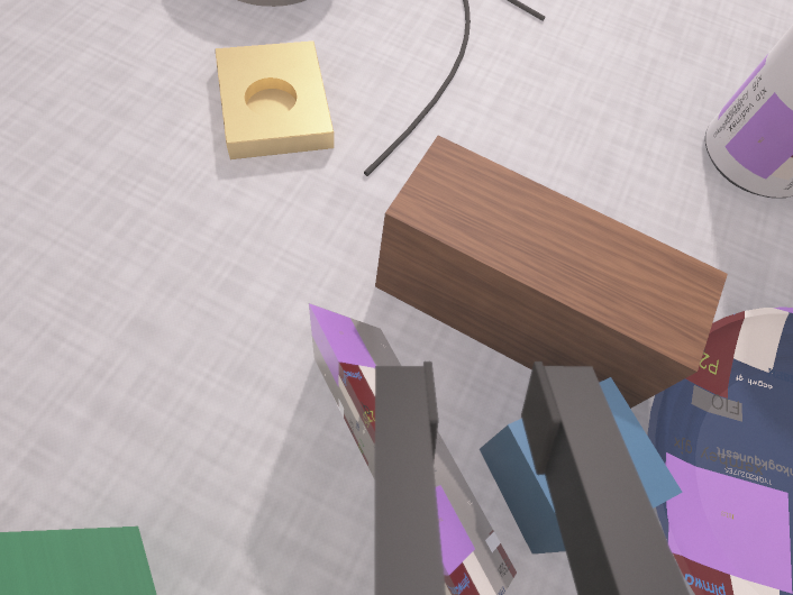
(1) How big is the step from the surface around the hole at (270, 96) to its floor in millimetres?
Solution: 8 millimetres.
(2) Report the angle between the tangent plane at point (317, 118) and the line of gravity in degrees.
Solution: 90°.
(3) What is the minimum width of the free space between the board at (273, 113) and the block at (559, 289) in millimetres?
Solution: 65 millimetres.
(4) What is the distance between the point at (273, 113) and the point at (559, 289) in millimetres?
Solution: 194 millimetres.
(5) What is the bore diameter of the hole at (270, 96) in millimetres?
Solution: 29 millimetres.
